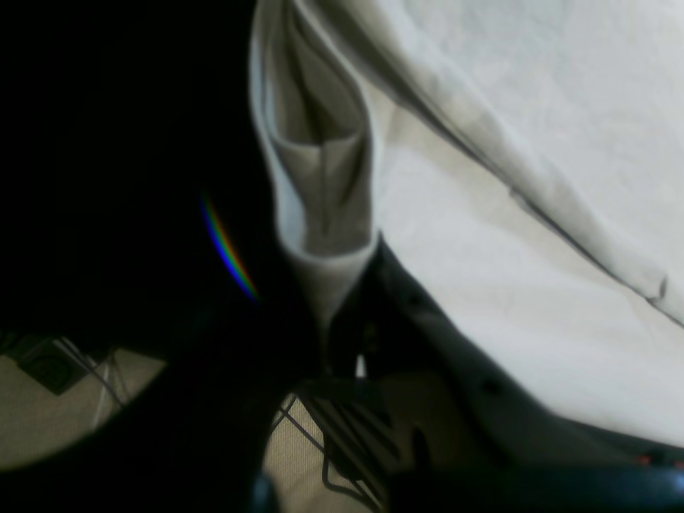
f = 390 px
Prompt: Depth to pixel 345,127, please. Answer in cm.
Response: The camera is 12.3 cm from pixel 345,127.

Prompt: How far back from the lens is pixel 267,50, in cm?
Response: Depth: 11.8 cm.

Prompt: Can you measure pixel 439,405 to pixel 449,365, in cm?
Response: I get 0.9 cm.

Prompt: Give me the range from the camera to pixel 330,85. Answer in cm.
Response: Roughly 12.2 cm from the viewpoint.

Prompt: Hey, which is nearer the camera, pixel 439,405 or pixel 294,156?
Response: Pixel 439,405 is nearer.

